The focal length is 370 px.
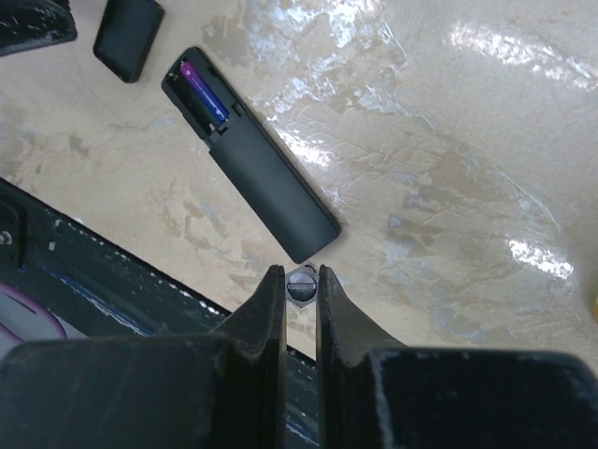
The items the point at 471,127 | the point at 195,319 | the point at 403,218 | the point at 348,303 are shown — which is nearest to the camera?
the point at 348,303

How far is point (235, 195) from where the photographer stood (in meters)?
0.255

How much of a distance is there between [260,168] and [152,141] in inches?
3.84

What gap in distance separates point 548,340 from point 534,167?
9.9 cm

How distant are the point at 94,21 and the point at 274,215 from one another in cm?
18.9

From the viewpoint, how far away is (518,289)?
0.203 metres

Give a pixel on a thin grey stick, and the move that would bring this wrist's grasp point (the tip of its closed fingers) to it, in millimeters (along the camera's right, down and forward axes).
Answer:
(301, 283), offset (0, 1, -20)

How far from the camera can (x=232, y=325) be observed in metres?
0.087

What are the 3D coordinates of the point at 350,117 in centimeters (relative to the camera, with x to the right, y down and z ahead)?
(2.5, -6.4, 21.0)

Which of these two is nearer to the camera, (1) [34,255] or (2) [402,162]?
(2) [402,162]

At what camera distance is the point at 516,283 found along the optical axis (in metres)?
0.203

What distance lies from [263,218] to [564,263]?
17.1 cm

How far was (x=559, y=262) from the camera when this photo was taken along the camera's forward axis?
0.192m

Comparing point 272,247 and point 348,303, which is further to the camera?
point 272,247

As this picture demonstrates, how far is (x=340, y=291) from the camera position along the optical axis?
0.115 meters

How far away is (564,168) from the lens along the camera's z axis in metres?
0.178

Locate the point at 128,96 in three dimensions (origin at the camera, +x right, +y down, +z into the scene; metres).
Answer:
(-0.129, -0.096, 0.264)

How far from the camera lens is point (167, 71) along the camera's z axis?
245 millimetres
